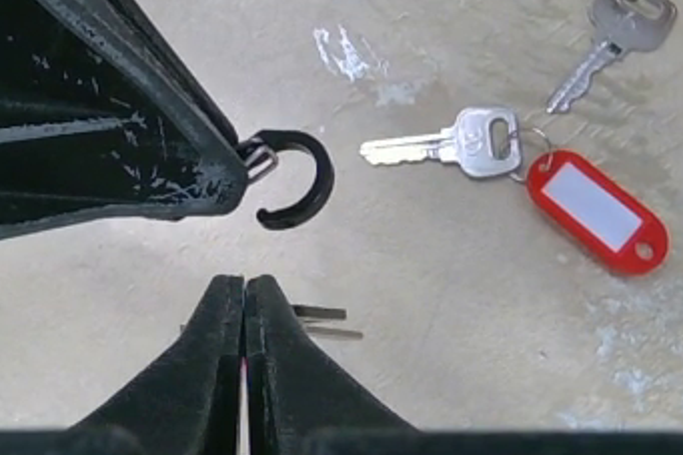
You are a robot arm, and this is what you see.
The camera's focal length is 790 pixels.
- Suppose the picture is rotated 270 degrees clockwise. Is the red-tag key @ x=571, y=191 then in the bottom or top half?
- top
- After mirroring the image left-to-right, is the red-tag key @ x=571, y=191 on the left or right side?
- left
